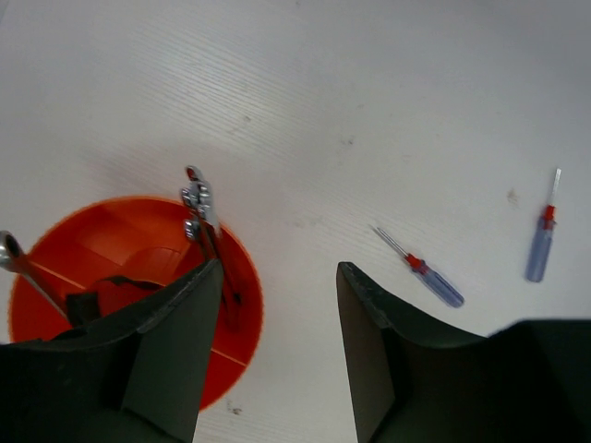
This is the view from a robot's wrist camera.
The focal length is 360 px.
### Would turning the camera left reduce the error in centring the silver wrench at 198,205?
yes

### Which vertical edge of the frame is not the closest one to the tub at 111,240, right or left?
right

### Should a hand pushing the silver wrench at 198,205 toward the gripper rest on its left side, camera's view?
yes

